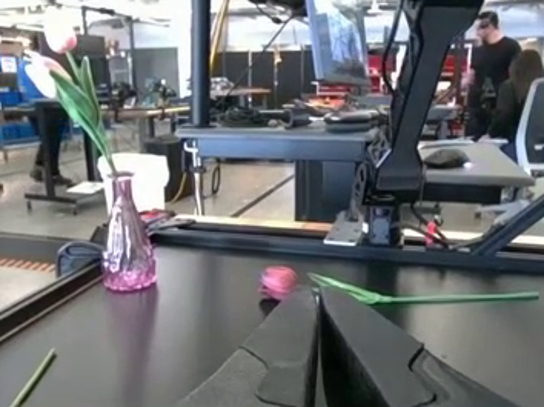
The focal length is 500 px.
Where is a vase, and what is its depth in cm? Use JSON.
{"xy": [126, 258], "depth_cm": 61.7}
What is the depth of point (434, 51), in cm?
54.9
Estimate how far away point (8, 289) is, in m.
2.719
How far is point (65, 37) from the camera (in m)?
0.544
